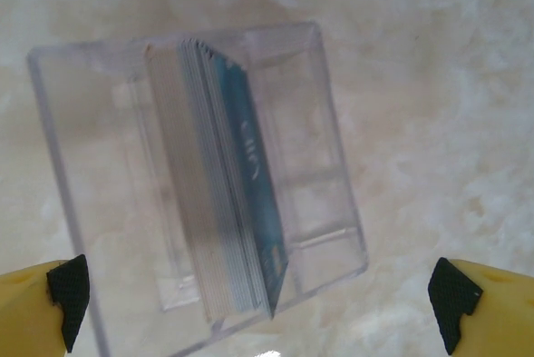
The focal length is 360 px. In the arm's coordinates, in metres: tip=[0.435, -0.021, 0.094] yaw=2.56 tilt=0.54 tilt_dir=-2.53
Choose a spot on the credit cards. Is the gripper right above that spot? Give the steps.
Credit cards: at (233, 184)
Going straight down, the gripper lands at: (246, 261)
Error right in the picture ≈ -0.004 m
Error up in the picture ≈ 0.024 m
Picture right, in the arm's axes = (cos(yaw), sin(yaw)) = (cos(2.56), sin(2.56)) = (-0.836, 0.549)
Picture up, in the arm's axes = (-sin(yaw), cos(yaw)) = (-0.549, -0.836)
Move = error right * picture right + error up * picture up = -0.004 * (-0.836, 0.549) + 0.024 * (-0.549, -0.836) = (-0.010, -0.022) m
Goal = tip + move = (0.435, -0.021) + (-0.010, -0.022) = (0.425, -0.043) m
Distance to move = sqrt((-0.010)^2 + (-0.022)^2) = 0.024 m
Lined up (within 0.02 m)? 0.024 >= 0.02, so no
